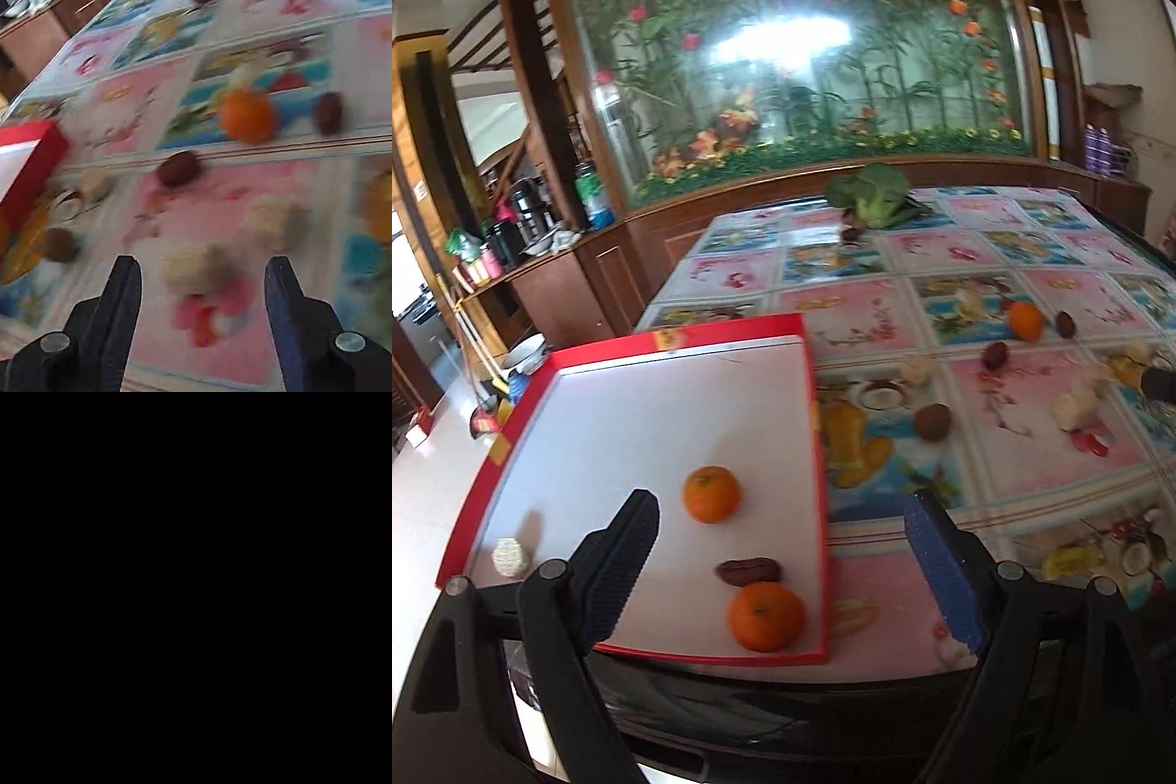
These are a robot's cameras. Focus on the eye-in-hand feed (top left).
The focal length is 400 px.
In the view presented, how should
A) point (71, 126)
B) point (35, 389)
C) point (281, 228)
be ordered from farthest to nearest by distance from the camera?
1. point (71, 126)
2. point (281, 228)
3. point (35, 389)

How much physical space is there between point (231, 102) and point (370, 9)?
169 millimetres

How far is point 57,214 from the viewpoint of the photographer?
296 millimetres

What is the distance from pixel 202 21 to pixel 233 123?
0.803 feet

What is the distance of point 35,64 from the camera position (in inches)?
66.34

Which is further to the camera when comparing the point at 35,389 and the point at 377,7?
the point at 377,7

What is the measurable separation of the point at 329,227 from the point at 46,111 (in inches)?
15.13

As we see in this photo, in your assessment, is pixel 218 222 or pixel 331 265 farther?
pixel 218 222

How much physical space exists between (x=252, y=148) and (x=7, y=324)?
19.8cm

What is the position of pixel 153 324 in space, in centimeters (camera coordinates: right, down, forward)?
(-2.1, 6.4, 19.0)

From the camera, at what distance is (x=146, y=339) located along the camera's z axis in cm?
18.6

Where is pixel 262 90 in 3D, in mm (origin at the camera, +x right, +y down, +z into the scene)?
(49, -76, 280)

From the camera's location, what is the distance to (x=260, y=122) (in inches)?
9.00

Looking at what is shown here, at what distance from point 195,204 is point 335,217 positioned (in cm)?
8.5

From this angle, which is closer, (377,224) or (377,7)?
(377,224)

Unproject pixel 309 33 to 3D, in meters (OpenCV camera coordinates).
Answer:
(0.095, -0.134, 0.302)

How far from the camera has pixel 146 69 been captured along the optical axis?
39.7 centimetres

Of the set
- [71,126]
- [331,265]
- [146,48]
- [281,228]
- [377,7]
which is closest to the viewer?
[331,265]

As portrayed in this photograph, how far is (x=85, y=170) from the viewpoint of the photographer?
0.320 m

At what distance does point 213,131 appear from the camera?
10.80 inches

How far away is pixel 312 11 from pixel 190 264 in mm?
264

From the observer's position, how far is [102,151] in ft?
1.083

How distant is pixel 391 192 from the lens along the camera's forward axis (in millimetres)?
176
